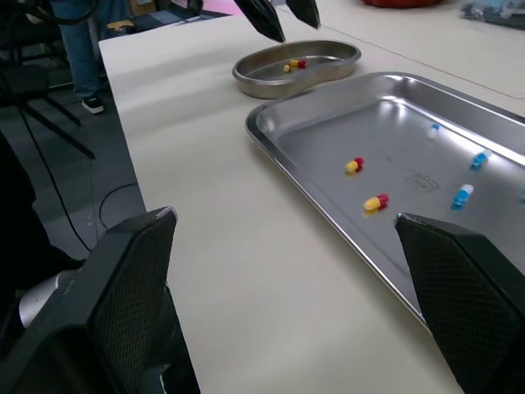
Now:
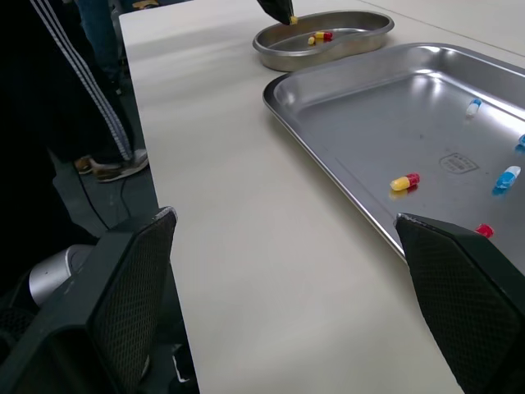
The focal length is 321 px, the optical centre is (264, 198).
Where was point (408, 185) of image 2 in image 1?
[378, 204]
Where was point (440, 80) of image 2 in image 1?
[404, 105]
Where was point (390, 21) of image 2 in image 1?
[357, 51]
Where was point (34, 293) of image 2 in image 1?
[24, 321]
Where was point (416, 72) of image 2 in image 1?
[382, 98]
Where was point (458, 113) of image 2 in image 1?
[420, 136]
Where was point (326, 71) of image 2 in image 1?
[301, 100]
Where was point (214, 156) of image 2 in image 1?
[202, 182]
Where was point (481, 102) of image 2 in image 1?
[439, 126]
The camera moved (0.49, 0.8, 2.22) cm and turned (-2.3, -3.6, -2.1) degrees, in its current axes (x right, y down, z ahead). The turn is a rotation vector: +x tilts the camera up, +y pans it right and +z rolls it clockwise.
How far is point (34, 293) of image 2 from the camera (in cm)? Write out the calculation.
Match in image 1: (24, 321)
Lens distortion: small
With the camera's turn undone = (24, 321) rotated by (2.3, 3.6, 2.1) degrees = (53, 294)
Shift in x = 53 − 34 = 19 px
Pixels from centre = 53 − 264 = -211 px
Depth = (focal length × move right − pixels from centre × move ahead) ÷ shift = (321 × 0.49 − (-211) × 2.22) ÷ 19 = (157.29 − (-468.42)) ÷ 19 = 625.71 ÷ 19 = 32.9 cm
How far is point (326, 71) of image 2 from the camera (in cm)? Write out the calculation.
Match in image 1: (301, 100)
Lens distortion: small
With the camera's turn undone = (301, 100) rotated by (2.3, 3.6, 2.1) degrees = (326, 87)
Shift in y = 87 − 71 = 16 px
Pixels from centre = 87 − 198 = -111 px
Depth = (focal length × move down − pixels from centre × move ahead) ÷ shift = (321 × 0.8 − (-111) × 2.22) ÷ 16 = (256.8 − (-246.42)) ÷ 16 = 503.22 ÷ 16 = 31.5 cm
